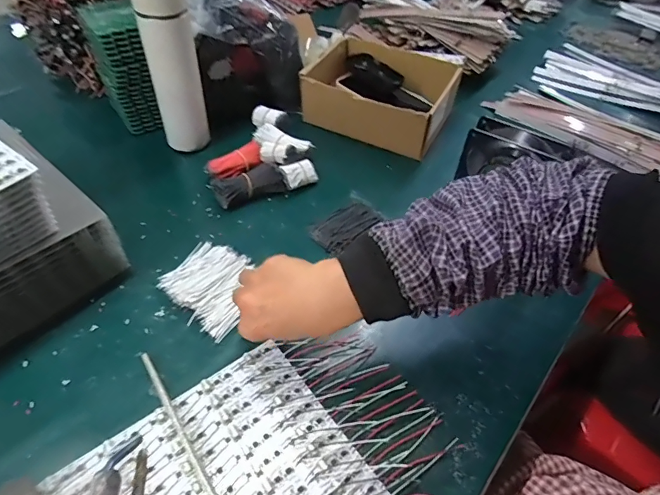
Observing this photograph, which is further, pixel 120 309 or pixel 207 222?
pixel 207 222

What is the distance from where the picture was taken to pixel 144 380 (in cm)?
41.3

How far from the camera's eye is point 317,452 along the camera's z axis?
1.225 feet

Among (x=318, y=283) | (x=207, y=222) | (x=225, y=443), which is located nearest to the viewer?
(x=318, y=283)

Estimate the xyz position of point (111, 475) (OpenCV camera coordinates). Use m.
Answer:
(-0.104, 0.109, 0.201)

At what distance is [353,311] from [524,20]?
1.102m

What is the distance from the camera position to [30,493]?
335mm

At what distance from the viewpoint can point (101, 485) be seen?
0.643ft

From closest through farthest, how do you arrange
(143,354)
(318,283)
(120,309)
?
(318,283) < (143,354) < (120,309)

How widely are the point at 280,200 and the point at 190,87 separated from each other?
19.8 centimetres

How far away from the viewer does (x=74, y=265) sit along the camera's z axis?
0.450 m

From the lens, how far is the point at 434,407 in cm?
40.2

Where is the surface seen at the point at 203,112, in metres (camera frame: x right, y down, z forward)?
(-0.189, -0.201, 0.628)

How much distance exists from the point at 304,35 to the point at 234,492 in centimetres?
91.7

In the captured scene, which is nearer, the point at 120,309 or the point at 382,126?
the point at 120,309

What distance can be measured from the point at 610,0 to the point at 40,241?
60.50 inches

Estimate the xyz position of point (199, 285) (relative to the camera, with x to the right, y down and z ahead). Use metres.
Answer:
(-0.147, 0.042, 0.474)

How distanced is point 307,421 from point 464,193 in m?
0.248

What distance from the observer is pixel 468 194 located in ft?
1.168

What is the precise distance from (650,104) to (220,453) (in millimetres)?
923

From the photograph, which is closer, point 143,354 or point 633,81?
point 143,354

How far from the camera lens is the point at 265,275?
1.204ft

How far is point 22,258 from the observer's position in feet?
1.325
